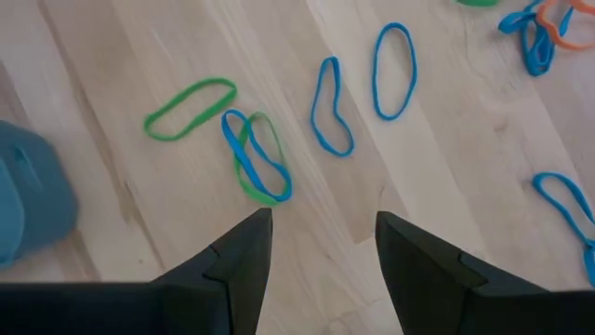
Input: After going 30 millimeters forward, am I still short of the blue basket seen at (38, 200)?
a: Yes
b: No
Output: a
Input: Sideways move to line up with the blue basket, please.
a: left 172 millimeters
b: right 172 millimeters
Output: a
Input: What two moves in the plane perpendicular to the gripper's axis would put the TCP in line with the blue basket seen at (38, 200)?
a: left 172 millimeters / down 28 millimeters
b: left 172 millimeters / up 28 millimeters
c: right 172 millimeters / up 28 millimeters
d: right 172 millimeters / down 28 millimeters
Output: a
